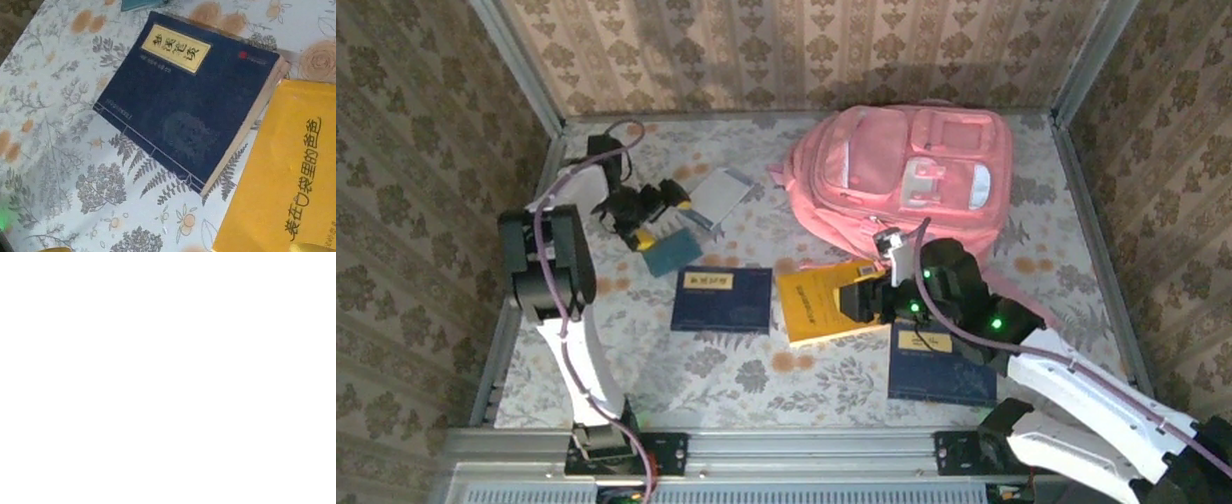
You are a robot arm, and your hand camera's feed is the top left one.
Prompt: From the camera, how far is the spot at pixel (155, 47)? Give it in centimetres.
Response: approx. 41.3 centimetres

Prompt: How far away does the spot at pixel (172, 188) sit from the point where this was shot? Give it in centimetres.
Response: approx. 34.0 centimetres

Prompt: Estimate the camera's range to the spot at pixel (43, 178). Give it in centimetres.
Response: approx. 45.3 centimetres

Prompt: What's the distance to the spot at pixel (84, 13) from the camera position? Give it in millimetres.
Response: approx. 552 millimetres

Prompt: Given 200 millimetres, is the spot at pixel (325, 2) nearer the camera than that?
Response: nope

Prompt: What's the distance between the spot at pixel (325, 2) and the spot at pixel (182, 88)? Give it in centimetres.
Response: approx. 14.5 centimetres

